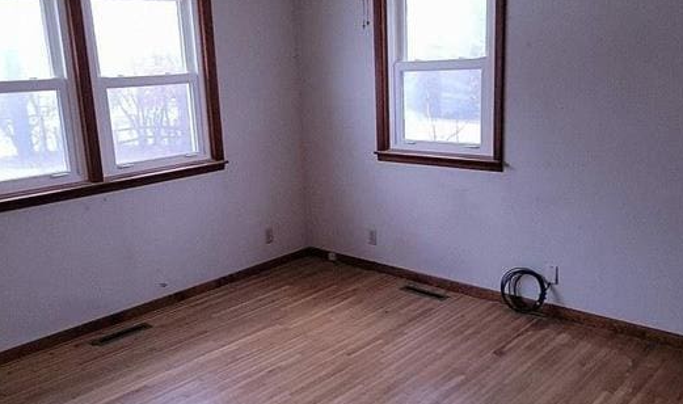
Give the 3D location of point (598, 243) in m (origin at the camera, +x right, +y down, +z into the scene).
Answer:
(1.42, 0.23, 3.59)

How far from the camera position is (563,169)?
12.0 feet

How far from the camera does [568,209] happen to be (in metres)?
3.68

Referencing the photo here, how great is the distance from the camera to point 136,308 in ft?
13.5

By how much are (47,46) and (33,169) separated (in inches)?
27.1

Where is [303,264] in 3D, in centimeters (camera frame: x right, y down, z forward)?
(-30, 49, 503)

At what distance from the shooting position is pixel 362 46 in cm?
448

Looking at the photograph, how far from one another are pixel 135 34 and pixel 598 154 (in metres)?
2.79

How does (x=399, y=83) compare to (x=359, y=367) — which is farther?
(x=399, y=83)

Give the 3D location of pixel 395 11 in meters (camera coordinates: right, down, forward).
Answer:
(0.35, -1.25, 4.28)

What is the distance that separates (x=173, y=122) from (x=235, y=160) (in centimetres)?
53

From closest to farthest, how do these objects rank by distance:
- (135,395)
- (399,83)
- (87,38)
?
(135,395) → (87,38) → (399,83)

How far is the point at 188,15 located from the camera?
13.9 feet

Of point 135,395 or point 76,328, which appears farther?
point 76,328

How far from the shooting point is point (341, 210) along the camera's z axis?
194 inches

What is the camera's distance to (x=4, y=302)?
3.50m

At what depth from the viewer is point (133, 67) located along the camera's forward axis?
3.98 metres

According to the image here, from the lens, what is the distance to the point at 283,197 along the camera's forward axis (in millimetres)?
4990

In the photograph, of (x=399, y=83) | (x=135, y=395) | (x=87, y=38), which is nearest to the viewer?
(x=135, y=395)

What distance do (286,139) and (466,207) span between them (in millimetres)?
1536

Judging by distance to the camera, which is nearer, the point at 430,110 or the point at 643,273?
the point at 643,273

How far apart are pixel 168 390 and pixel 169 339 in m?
0.63

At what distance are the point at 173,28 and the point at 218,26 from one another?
1.01 feet
